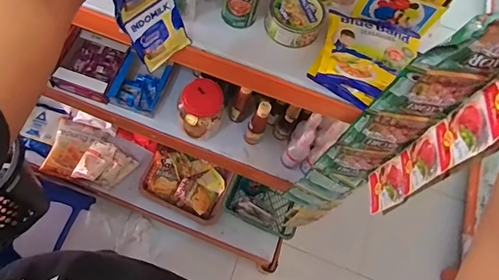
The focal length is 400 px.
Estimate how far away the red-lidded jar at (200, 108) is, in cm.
87.6
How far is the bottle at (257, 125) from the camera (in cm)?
85.5
